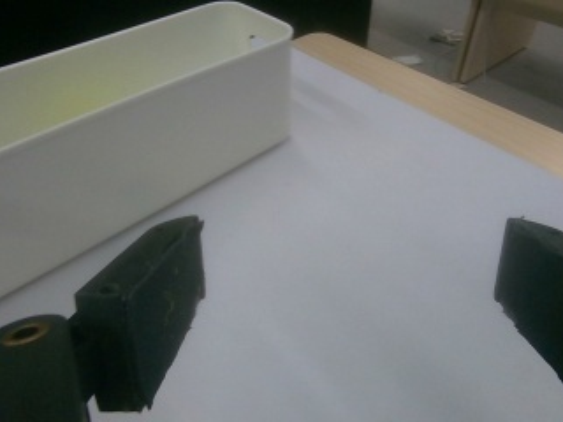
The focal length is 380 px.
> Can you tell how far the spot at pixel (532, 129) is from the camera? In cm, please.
37 centimetres.
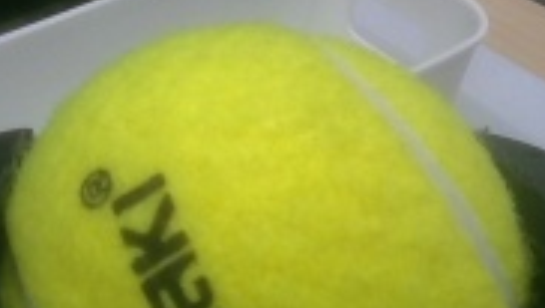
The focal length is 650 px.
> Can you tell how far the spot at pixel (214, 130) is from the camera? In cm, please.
7 centimetres.
